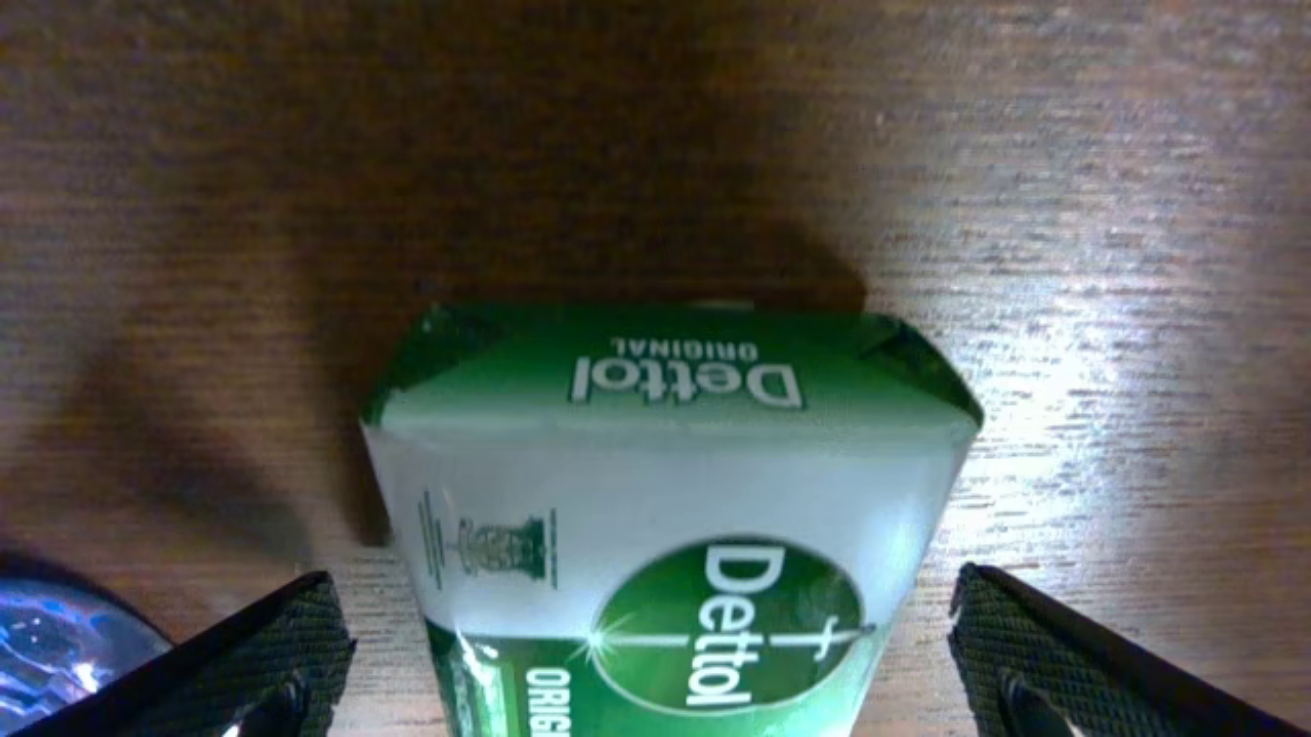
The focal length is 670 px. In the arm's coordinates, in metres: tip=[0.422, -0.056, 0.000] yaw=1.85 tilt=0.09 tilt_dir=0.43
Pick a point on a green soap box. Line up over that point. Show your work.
Green soap box: at (666, 512)
Spot straight below the gripper: (651, 556)
Error right in the image ≈ 0.001 m
Error up in the image ≈ 0.036 m
Image right, in the arm's axes = (cos(yaw), sin(yaw)) = (cos(1.85), sin(1.85)) = (-0.276, 0.961)
Image up, in the arm's axes = (-sin(yaw), cos(yaw)) = (-0.961, -0.276)
Move = error right × image right + error up × image up = 0.001 × (-0.276, 0.961) + 0.036 × (-0.961, -0.276) = (-0.035, -0.009) m
New position = tip + move = (0.422, -0.056) + (-0.035, -0.009) = (0.387, -0.065) m
Distance to move = √((-0.035)² + (-0.009)²) = 0.036 m
Already lined up (within 0.02 m)? 0.036 ≥ 0.02, so no
